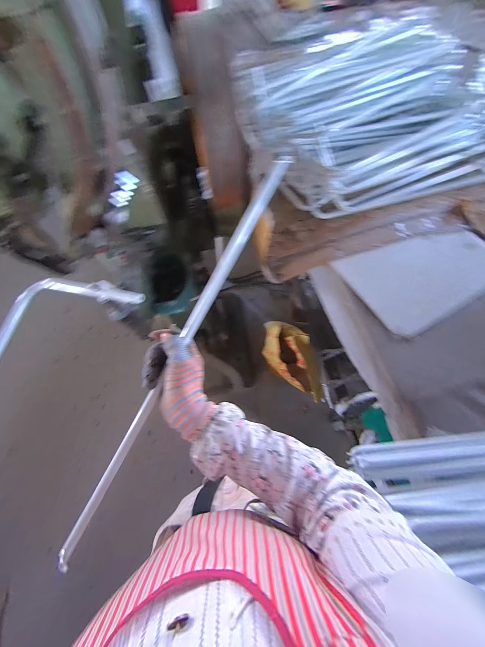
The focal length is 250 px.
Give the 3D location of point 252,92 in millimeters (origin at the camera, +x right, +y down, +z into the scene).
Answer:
(29, -640, 700)

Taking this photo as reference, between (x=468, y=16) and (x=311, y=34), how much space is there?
2.405ft

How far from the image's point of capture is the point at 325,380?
3.469ft

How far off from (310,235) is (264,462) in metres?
0.61

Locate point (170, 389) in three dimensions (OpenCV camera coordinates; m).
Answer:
(-0.087, 0.081, 0.306)

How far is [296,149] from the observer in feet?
2.31

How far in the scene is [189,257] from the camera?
78.5 cm

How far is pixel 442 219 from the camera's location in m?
0.71

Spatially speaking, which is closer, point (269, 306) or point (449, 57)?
point (449, 57)

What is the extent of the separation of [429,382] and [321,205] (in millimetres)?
532

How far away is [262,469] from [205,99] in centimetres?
57.9

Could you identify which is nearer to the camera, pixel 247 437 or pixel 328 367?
pixel 247 437

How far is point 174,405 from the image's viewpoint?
0.995 ft

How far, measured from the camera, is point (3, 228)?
0.25 metres

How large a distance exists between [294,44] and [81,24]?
1.51 meters

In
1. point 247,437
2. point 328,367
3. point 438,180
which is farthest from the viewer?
point 328,367

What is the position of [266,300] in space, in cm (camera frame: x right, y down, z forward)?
(13.9, -13.4, 145.9)

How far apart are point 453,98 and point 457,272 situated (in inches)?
24.82

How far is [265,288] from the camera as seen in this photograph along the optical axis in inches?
57.01

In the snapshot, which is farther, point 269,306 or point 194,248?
point 269,306

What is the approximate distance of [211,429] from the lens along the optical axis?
11.62 inches

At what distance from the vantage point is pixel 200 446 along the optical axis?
0.30m

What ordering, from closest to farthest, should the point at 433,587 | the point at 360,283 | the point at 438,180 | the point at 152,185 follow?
the point at 433,587 → the point at 152,185 → the point at 360,283 → the point at 438,180
